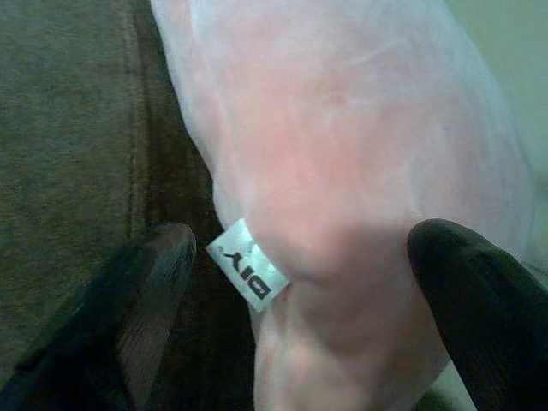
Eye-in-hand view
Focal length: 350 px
Q1. How far back from the lens is the surface at column 92, row 223, in cm?
A1. about 13.3cm

Q2. Which of the surface at column 146, row 336 and the small white label at pixel column 247, row 275 is the camera farther from?
A2. the small white label at pixel column 247, row 275

Q3. So how far away from us is the surface at column 227, row 46 in this picture, in cm?
A3. about 13.9cm

Q4. For the surface at column 503, row 169 and the surface at column 457, row 264, how much farther from the camera is the first, in cm?
A4. about 7.1cm

